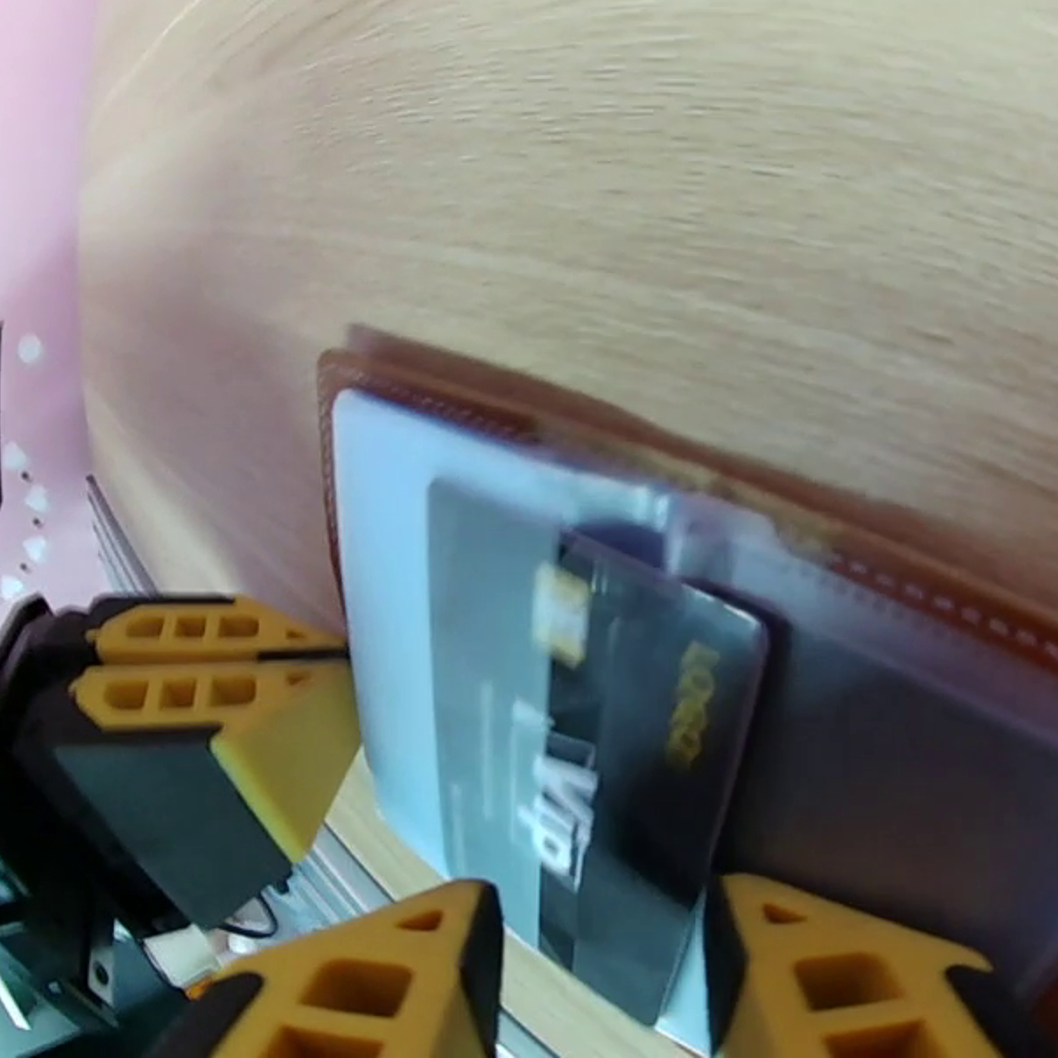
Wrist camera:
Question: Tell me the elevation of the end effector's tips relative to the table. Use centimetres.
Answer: 1.8 centimetres.

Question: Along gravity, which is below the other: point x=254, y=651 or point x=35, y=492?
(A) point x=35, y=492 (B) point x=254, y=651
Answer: (B)

